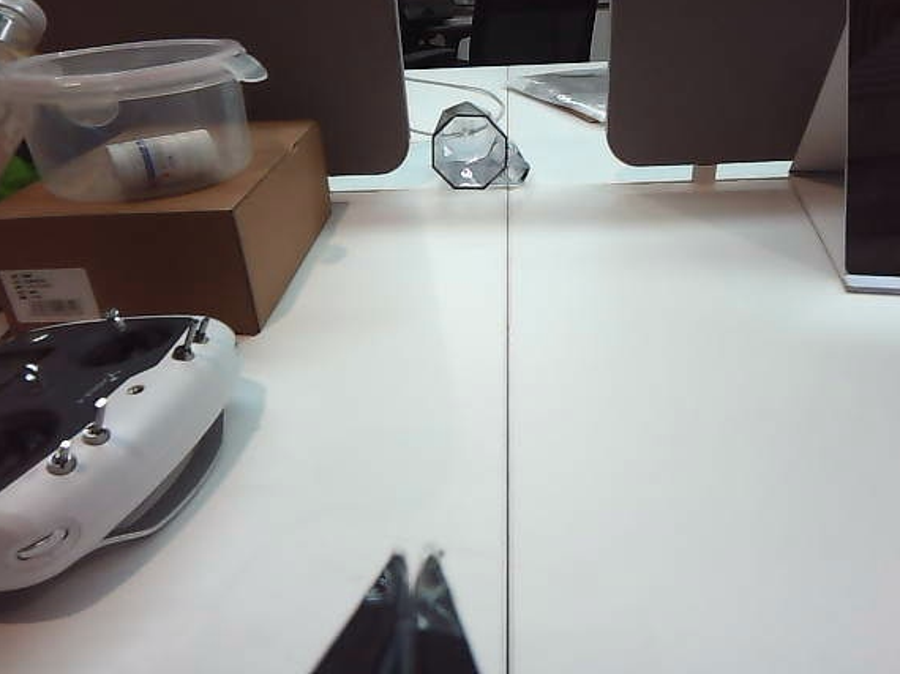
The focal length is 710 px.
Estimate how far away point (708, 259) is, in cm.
56.0
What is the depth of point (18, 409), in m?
0.323
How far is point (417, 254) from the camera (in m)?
0.590
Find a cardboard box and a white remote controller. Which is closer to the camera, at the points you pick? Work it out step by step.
Cardboard box: pixel (174, 224), depth ≈ 44.7 cm
White remote controller: pixel (78, 422), depth ≈ 30.8 cm
Comparison: 30.8 < 44.7
Closer to the camera: white remote controller
